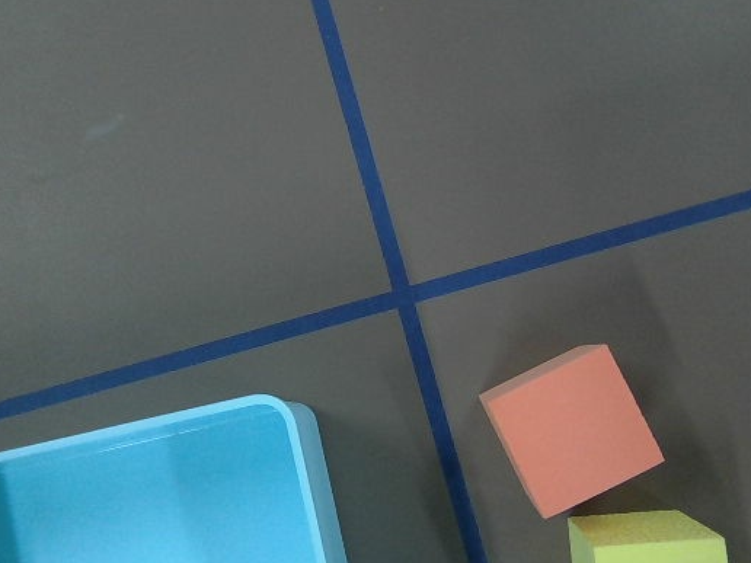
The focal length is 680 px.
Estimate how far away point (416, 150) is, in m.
0.381
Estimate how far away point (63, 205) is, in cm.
38.9
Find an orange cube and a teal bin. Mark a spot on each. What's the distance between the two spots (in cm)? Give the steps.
Orange cube: pixel (568, 421), depth ≈ 31.2 cm
Teal bin: pixel (171, 540), depth ≈ 37.4 cm
Offset across the image ≈ 21.7 cm
Depth offset = 37.4 - 31.2 = 6.2 cm
Total distance = sqrt(offset across the image^2 + depth offset^2) = sqrt(21.7^2 + 6.2^2) = 22.6 cm
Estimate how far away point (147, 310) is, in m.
0.384
